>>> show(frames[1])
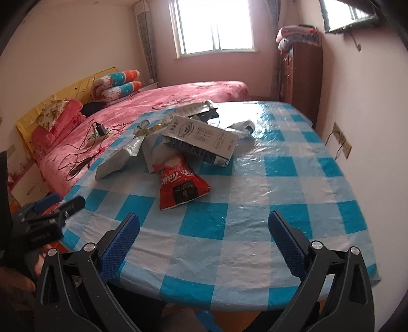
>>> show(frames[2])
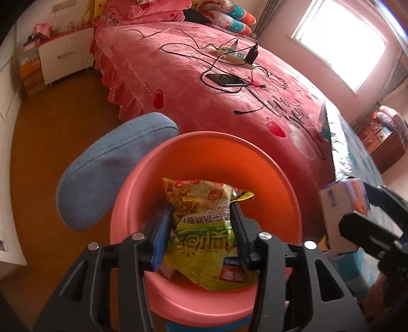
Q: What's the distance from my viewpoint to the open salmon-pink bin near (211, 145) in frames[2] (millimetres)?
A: 204 millimetres
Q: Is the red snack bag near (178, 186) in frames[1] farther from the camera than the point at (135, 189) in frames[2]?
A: Yes
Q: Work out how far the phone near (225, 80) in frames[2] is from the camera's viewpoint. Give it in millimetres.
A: 378 millimetres
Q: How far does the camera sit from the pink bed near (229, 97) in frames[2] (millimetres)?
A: 318 millimetres
